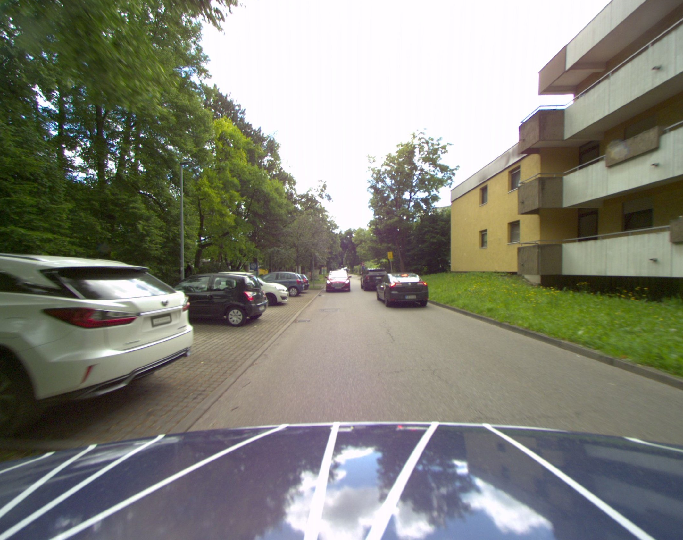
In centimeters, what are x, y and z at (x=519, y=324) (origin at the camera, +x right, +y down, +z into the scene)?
(444, 137, 735)

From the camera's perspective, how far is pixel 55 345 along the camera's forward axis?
2.46 metres

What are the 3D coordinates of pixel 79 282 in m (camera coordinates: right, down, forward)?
(-2.70, 0.12, 2.97)

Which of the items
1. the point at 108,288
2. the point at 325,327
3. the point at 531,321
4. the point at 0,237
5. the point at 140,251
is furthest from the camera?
the point at 140,251

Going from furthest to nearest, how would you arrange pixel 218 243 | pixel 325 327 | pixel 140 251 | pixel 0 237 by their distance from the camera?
1. pixel 218 243
2. pixel 140 251
3. pixel 0 237
4. pixel 325 327

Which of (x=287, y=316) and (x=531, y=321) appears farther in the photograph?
(x=287, y=316)

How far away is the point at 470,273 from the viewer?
64.8ft

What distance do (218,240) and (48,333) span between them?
22.8 metres

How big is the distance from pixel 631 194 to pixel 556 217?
2.80m

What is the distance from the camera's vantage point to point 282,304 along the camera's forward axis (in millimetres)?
13011

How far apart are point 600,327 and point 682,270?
4.01 meters

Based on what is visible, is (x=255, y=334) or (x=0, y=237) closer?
(x=255, y=334)

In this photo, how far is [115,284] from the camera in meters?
3.33

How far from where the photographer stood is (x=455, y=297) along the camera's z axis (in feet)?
38.1

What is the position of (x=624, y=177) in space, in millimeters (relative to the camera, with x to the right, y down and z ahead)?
(8981, -2916, 9465)

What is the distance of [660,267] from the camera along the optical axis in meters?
8.36

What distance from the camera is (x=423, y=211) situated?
29.9 metres

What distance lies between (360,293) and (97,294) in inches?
712

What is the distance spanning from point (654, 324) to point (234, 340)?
9509 mm

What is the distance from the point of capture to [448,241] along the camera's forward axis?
28.8 metres

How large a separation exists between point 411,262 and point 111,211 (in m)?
27.0

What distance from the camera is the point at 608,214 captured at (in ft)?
38.2

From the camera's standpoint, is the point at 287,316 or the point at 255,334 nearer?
the point at 255,334
